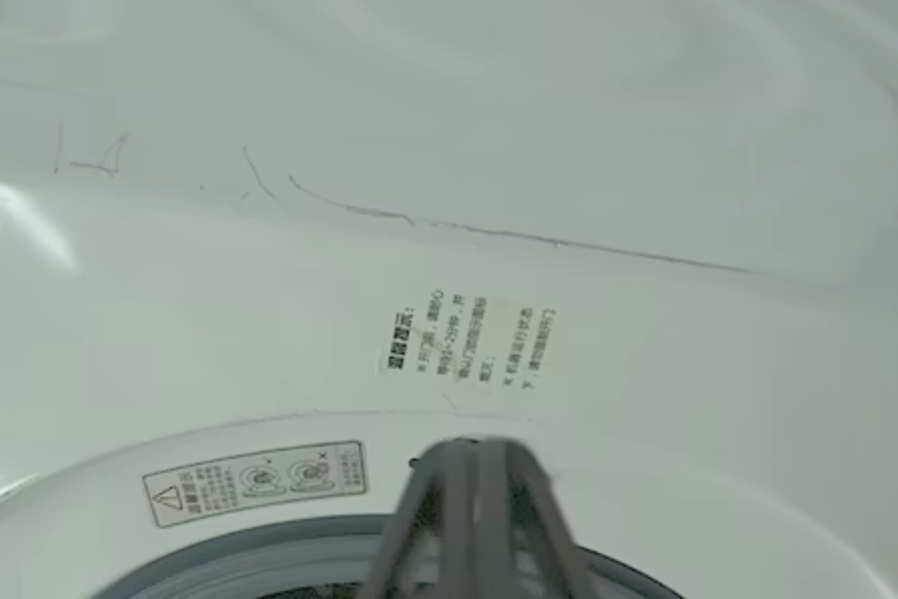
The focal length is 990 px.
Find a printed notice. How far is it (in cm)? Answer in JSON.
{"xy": [466, 337], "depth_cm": 29.8}
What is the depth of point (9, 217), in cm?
27.3
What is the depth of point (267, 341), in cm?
29.8
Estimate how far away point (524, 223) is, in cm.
28.6
